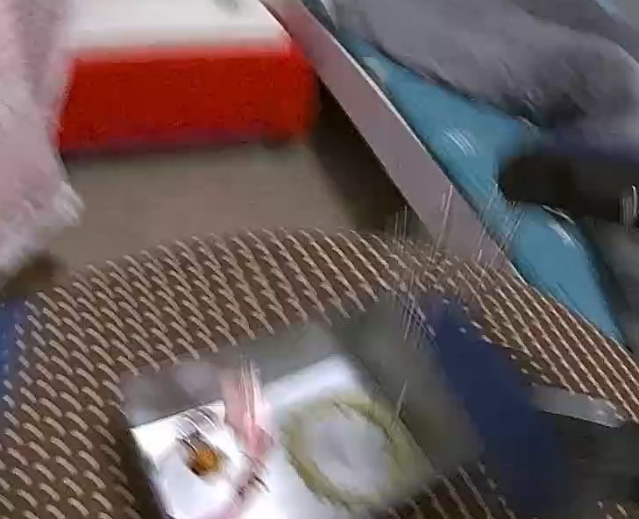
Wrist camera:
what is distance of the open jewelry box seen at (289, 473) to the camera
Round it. The camera is 26 cm from the open jewelry box seen at (289, 473).
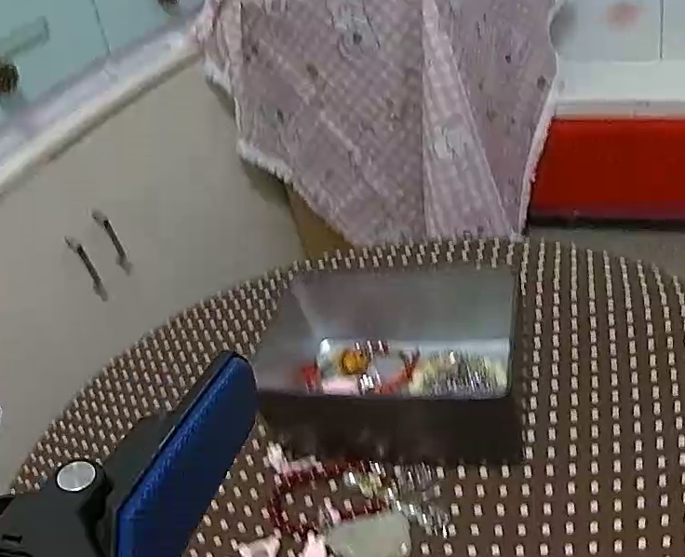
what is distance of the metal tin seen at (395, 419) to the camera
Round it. The camera is 29 cm from the metal tin seen at (395, 419).
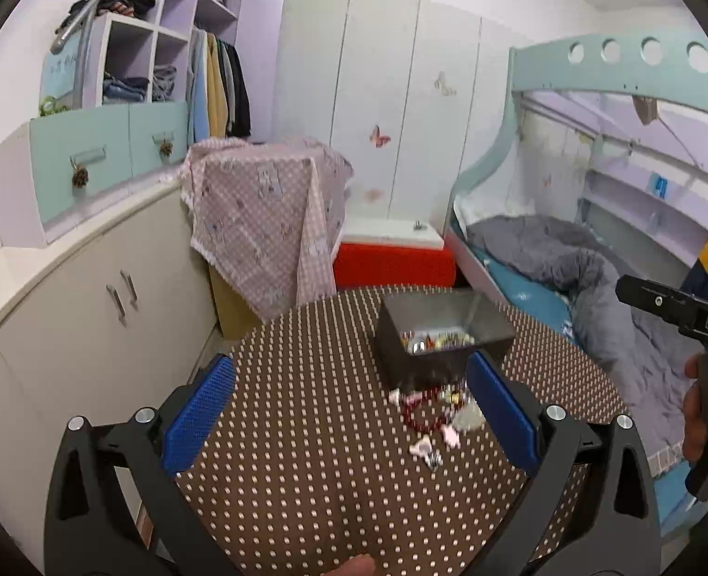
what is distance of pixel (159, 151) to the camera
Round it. The camera is 73 cm from pixel (159, 151).
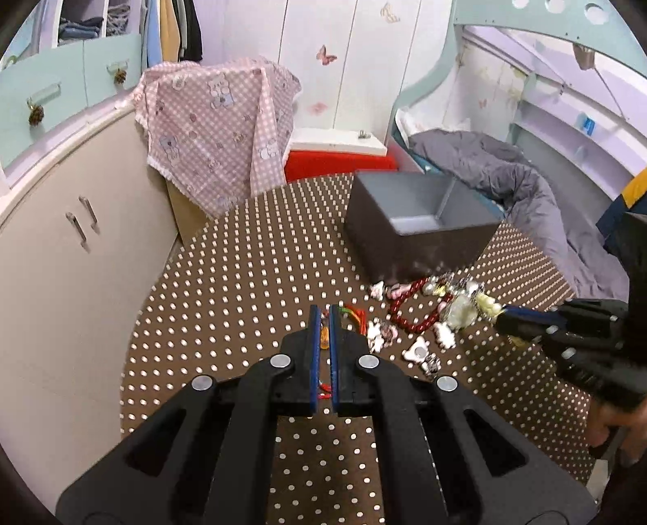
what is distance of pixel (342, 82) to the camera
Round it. The camera is 126 cm from pixel (342, 82).
